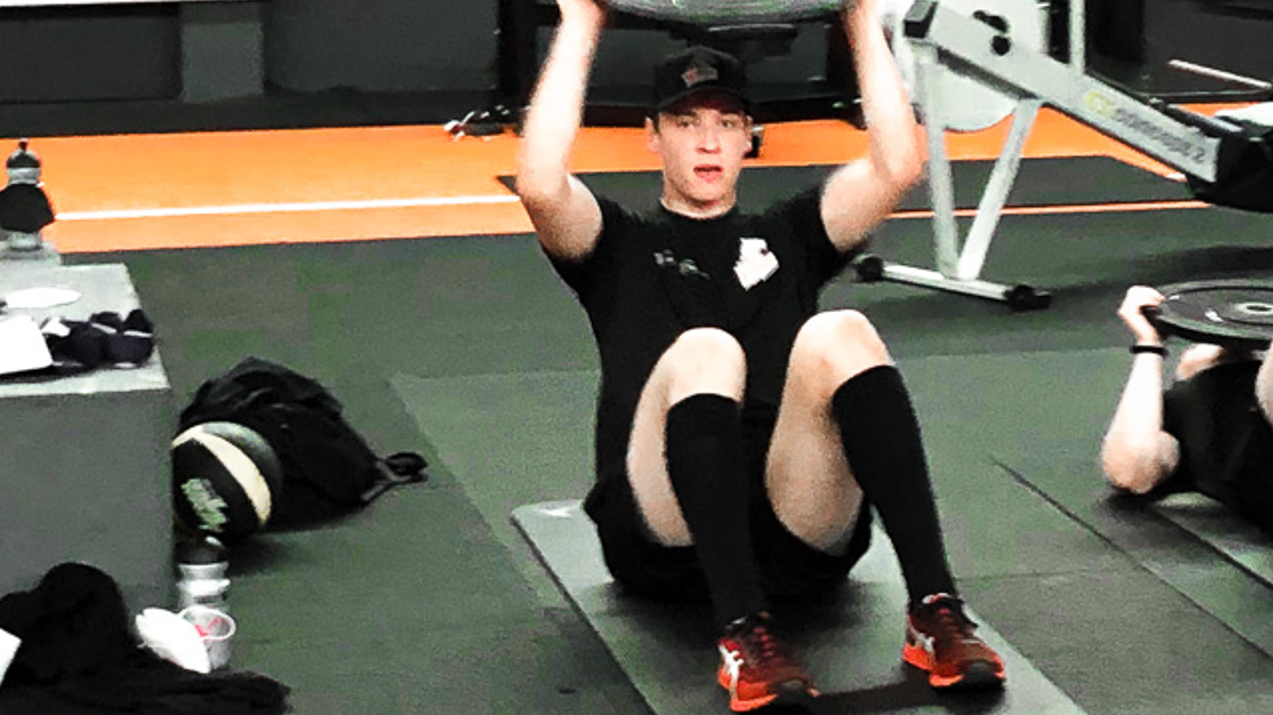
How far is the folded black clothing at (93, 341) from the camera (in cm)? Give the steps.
Edge pixels: (47, 347), (155, 334)
Actual size ~ 15.1 cm
Size in the image = sqrt((155 - 47)**2 + (347 - 334)**2) = 109 px
Focal length ~ 2910 px
Depth = focal length * actual size / size in the image = 2910 * 15.1 / 109 = 403.1 cm
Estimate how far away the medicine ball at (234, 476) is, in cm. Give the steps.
Edge pixels: (227, 421), (227, 547)
Actual size ~ 19.8 cm
Size in the image = 547 - 421 = 126 px
Depth = focal length * actual size / size in the image = 2910 * 19.8 / 126 = 457.3 cm
